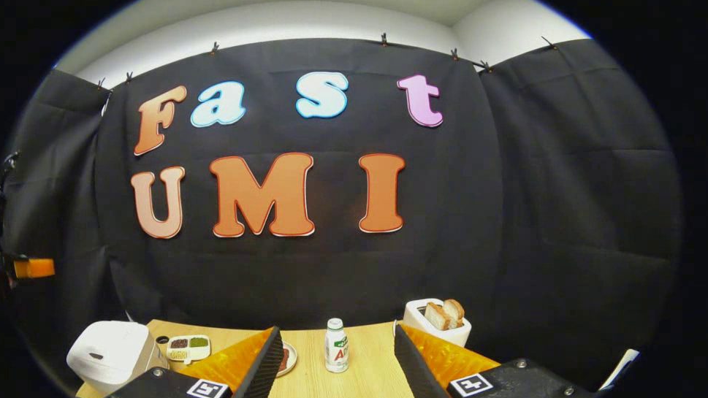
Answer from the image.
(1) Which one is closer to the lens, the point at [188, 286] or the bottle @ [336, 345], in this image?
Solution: It looks like the bottle @ [336, 345] is nearer.
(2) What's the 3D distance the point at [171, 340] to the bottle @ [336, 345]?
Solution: About 0.589 meters, straight-line.
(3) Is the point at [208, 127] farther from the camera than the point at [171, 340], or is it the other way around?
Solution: The more distant is the point at [208, 127].
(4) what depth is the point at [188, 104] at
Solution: Looks like 0.694 meters.
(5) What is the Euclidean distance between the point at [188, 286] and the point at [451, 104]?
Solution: approx 1.381 meters
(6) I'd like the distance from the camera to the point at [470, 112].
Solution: Roughly 0.877 meters from the viewpoint.
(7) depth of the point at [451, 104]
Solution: Looks like 0.871 meters.
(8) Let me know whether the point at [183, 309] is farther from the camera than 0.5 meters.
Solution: Yes.
